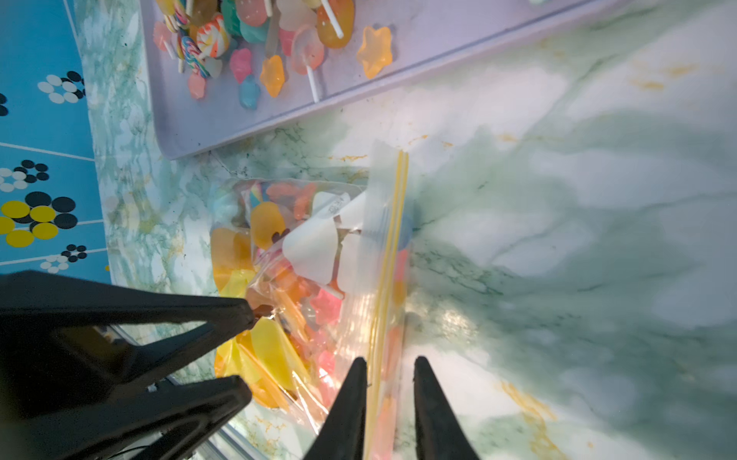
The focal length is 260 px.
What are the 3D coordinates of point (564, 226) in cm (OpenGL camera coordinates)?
(6.8, -0.1, -9.7)

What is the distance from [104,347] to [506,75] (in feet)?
0.671

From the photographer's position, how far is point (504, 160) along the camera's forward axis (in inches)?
4.14

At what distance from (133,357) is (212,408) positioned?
63 millimetres

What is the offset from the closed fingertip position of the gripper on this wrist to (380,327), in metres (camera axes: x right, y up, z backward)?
(-0.001, 0.005, -0.026)

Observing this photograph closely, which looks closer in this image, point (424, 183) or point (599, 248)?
point (599, 248)

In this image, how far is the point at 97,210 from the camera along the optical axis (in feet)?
1.682

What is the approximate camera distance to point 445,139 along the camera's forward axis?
11.7 cm

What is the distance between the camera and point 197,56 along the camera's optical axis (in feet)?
0.660

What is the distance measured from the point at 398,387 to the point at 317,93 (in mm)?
161

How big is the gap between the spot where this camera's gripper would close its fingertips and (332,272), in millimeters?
56

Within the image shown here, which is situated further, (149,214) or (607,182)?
(149,214)

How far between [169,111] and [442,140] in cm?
28.9

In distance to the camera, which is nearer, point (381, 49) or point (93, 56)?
point (381, 49)

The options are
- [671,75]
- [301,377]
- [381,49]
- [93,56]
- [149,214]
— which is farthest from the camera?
[93,56]

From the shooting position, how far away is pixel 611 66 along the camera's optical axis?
86mm

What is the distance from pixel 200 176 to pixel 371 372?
0.786ft

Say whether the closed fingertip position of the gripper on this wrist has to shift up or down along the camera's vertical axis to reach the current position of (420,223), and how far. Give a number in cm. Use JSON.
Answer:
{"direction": "up", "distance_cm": 5.1}

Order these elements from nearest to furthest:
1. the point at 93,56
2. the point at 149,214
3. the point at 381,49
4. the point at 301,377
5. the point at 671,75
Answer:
the point at 671,75
the point at 381,49
the point at 301,377
the point at 149,214
the point at 93,56

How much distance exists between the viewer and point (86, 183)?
50.1cm

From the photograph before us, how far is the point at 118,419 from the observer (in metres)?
0.080

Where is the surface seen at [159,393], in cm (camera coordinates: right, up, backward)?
(-7.6, -5.3, -8.7)

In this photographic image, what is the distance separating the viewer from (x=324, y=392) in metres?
0.147

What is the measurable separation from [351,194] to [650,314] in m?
0.124

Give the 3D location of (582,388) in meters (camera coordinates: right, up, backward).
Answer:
(0.076, -0.058, -0.097)

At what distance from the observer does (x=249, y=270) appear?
6.71 inches

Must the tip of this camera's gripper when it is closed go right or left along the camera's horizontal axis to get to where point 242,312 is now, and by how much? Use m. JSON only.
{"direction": "left", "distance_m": 0.072}
